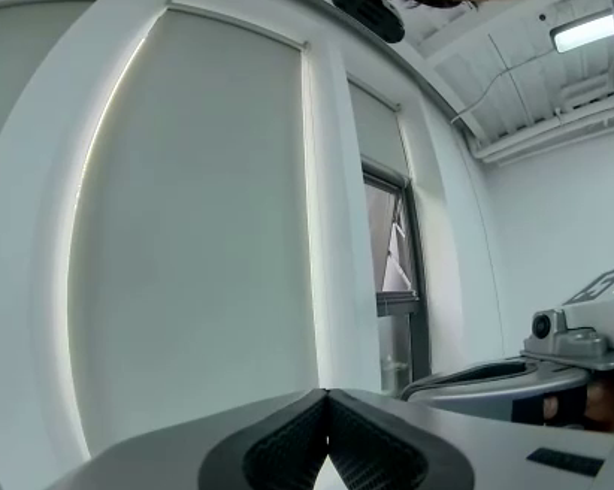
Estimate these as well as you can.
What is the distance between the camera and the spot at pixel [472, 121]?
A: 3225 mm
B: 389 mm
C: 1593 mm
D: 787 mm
C
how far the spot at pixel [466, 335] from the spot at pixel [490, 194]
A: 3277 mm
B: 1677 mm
B
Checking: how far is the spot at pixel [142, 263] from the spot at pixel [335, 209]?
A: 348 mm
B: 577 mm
B
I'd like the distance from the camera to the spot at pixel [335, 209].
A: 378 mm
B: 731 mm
B
